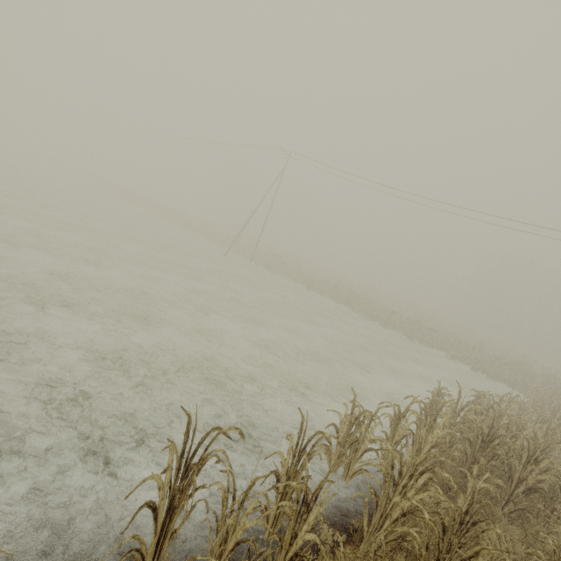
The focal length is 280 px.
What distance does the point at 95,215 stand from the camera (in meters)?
25.0

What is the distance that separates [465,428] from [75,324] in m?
10.6

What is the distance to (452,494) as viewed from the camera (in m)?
5.55

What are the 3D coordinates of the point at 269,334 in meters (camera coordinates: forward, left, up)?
(13.07, 0.51, -2.51)

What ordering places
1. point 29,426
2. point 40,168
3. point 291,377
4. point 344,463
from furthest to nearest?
point 40,168 > point 291,377 > point 344,463 > point 29,426

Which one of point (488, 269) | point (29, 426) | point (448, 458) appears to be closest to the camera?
point (29, 426)

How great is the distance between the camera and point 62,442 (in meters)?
4.23

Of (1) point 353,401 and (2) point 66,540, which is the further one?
(1) point 353,401

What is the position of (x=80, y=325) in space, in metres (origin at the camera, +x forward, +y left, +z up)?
(7.45, 5.32, -1.20)

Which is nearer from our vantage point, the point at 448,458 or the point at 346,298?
the point at 448,458

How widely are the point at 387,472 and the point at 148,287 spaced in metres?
11.5

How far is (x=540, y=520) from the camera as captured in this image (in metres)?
5.34

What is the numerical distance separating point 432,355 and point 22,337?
84.9 ft

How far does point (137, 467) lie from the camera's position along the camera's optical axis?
4.26 meters

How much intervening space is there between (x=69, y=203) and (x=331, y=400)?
28933mm

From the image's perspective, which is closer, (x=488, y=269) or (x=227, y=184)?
(x=488, y=269)

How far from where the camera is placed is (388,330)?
24938 mm
